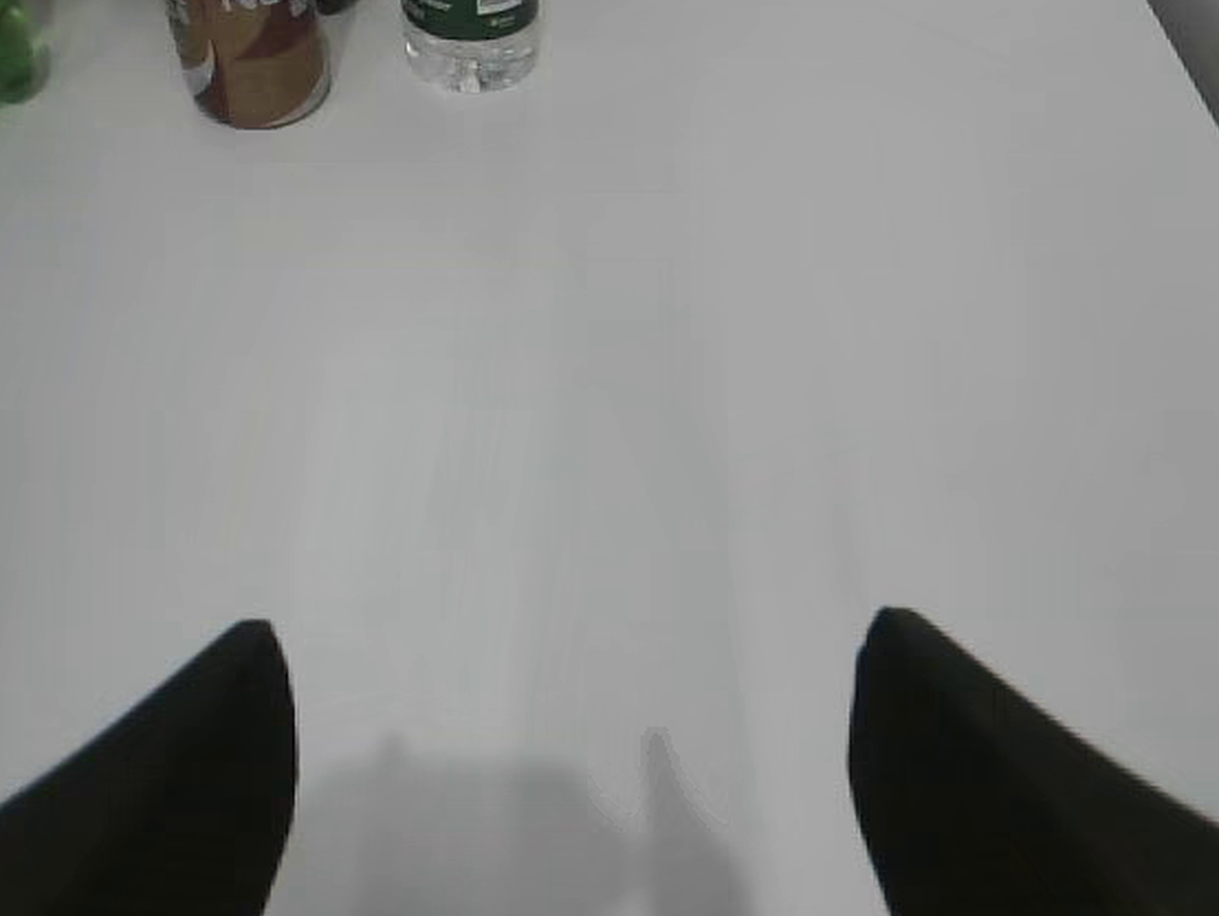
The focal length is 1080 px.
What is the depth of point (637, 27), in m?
0.403
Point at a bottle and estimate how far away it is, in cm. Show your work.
Pixel: (471, 36)
Opposite edges: (405, 39), (537, 39)
Apparent size = 537 - 405 = 132 px
Real size ≈ 4.4 cm
Distance from the camera = focal length · real size / apparent size = 1080 · 4.4 / 132 = 36.0 cm
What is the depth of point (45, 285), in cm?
31.8
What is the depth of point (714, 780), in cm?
23.6
